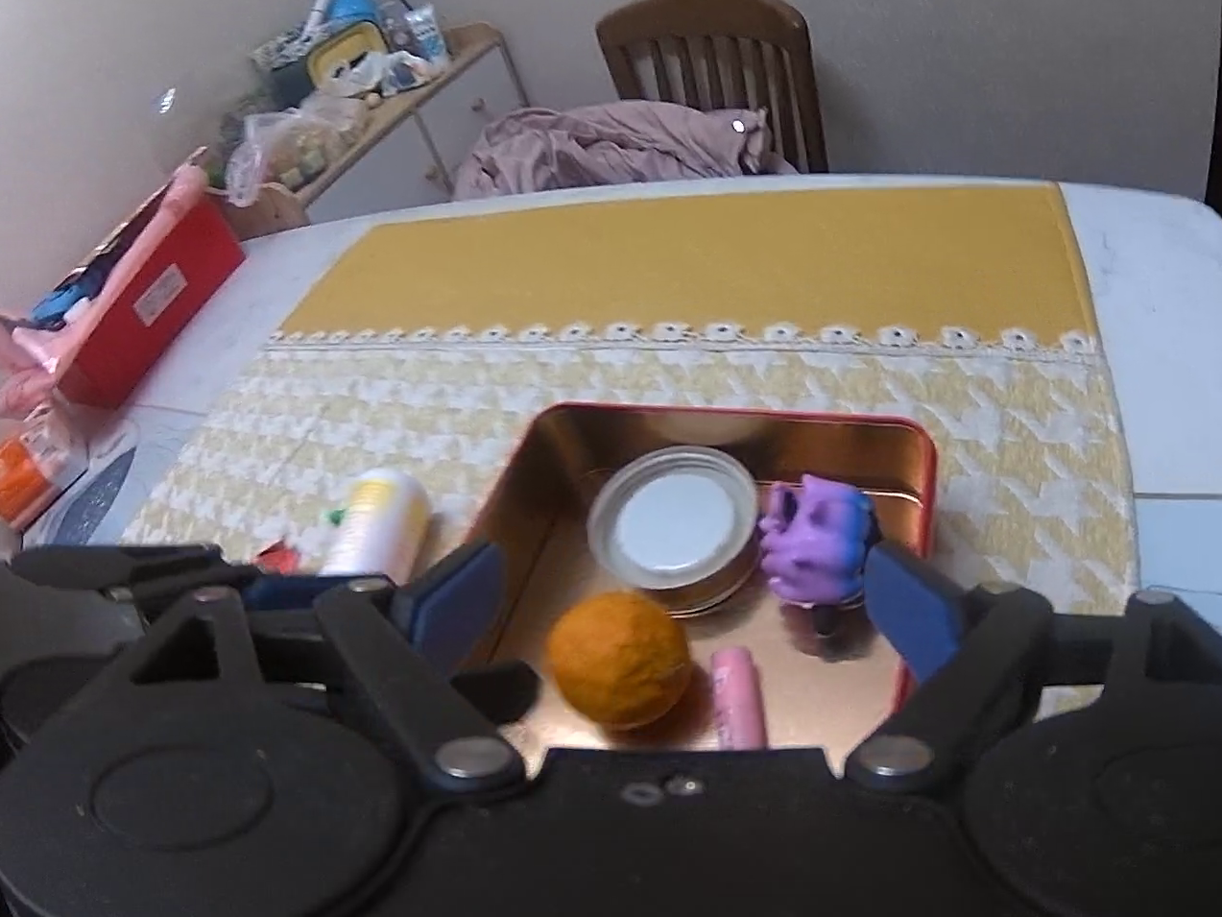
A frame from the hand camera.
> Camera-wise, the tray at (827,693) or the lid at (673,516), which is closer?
tray
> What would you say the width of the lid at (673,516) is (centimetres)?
7.7
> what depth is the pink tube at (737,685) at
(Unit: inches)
10.1
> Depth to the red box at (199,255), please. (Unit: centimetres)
74.8
